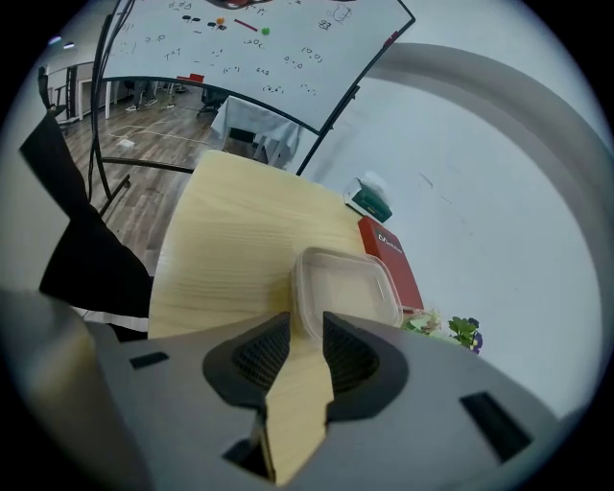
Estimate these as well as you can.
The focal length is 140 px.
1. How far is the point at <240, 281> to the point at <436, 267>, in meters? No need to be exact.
About 0.53 m.
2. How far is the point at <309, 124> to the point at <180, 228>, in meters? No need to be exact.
About 0.74 m.
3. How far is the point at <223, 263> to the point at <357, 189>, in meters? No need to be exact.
About 0.40 m.
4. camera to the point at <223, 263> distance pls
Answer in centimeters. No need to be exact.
Estimated at 15 cm.
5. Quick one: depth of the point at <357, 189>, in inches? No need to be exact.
I'd say 16 in.
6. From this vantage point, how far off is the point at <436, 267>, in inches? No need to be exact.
14 in or so.
